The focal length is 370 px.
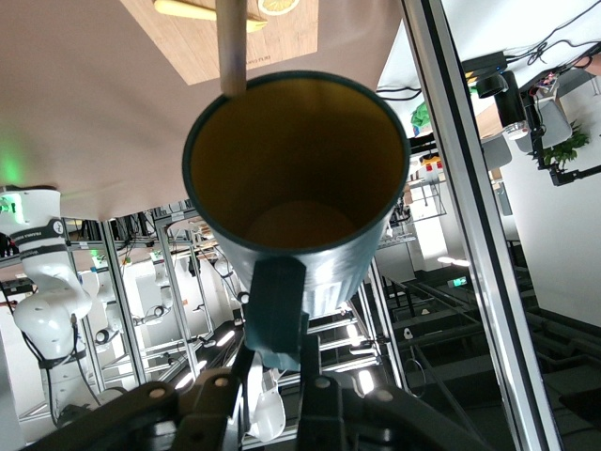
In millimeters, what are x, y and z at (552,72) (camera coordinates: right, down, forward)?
(813, -511, 1177)

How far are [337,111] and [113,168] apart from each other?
1.05 m

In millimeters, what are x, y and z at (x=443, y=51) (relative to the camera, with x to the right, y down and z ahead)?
(183, -232, 470)

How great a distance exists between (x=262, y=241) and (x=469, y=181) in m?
0.37

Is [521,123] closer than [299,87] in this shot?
No

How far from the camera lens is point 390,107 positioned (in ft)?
0.41

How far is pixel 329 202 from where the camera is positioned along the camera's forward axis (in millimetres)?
198

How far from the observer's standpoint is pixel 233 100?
0.443 feet

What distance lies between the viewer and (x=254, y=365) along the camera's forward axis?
14.0cm

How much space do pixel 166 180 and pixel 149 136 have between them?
18.11 inches

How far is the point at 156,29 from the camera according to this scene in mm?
482

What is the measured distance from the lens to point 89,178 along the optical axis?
105.6 centimetres

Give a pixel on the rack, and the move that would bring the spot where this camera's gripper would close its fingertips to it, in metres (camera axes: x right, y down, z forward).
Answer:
[232,47], offset (-0.013, -0.122, -0.045)

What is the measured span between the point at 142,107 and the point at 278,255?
716 millimetres

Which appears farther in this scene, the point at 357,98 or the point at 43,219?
the point at 43,219

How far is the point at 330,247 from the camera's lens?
111 millimetres

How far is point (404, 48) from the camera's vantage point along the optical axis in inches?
30.10

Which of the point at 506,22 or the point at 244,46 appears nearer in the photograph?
the point at 244,46
